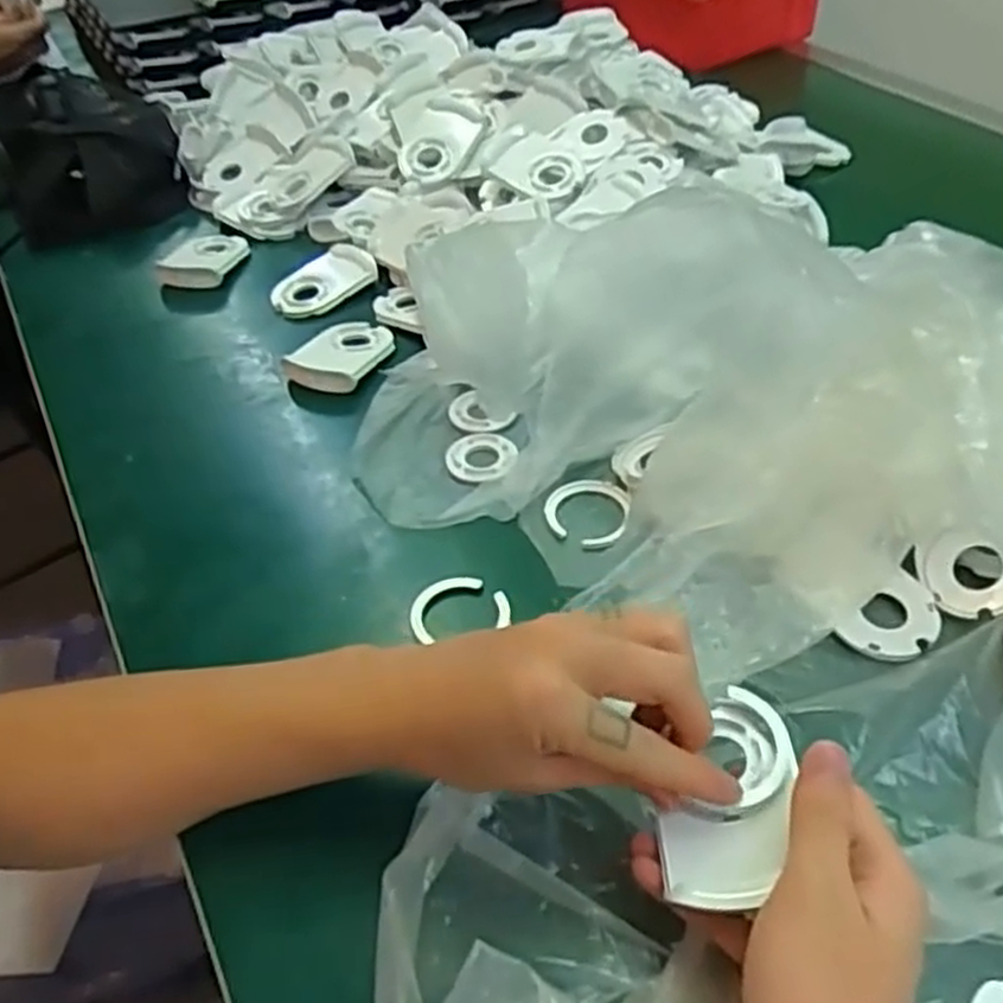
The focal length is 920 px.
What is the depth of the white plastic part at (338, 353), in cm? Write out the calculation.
Endpoints: (301, 385), (388, 328)
Real size ≈ 7.4 cm
Apparent size = √((388 − 301)² + (385 − 328)²) = 104 px
Depth = focal length × real size / apparent size = 920 × 7.4 / 104 = 65.5 cm
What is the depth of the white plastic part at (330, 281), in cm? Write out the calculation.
Endpoints: (278, 312), (370, 254)
Real size ≈ 8.6 cm
Apparent size = √((370 − 278)² + (312 − 254)²) = 109 px
Depth = focal length × real size / apparent size = 920 × 8.6 / 109 = 72.6 cm
